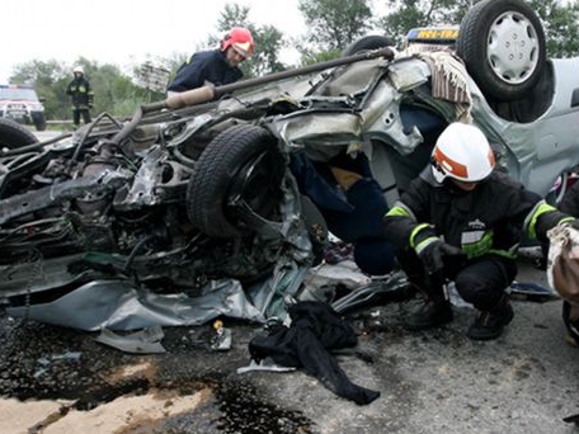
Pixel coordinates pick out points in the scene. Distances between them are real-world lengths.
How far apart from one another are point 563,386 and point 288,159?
64.9 inches

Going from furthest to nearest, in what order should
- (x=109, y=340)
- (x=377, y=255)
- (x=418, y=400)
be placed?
(x=377, y=255) → (x=109, y=340) → (x=418, y=400)

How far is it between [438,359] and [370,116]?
1.27 metres

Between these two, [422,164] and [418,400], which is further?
[422,164]

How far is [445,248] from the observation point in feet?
9.81

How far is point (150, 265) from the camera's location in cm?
316

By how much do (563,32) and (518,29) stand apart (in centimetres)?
2923

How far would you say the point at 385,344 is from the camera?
3.22 meters

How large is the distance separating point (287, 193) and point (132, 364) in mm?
1144

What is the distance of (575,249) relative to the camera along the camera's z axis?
2601 millimetres

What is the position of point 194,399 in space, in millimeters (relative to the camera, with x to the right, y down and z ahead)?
(-389, 750, 2699)

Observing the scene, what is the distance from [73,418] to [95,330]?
770 millimetres

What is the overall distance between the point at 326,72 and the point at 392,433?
7.83 ft

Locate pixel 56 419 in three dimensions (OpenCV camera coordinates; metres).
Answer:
(-0.90, 0.78, 2.54)

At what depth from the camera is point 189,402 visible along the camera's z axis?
2664 mm

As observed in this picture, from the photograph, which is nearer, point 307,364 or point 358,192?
point 307,364

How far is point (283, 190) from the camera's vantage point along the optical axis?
3402 mm

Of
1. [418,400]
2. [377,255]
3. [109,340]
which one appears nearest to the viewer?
[418,400]

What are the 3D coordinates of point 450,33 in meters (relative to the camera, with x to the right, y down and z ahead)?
(1.08, -1.23, 4.37)

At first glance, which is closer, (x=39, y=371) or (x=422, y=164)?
(x=39, y=371)

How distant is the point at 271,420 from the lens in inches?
99.5

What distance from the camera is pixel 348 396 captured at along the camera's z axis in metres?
2.65

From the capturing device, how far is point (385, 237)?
148 inches
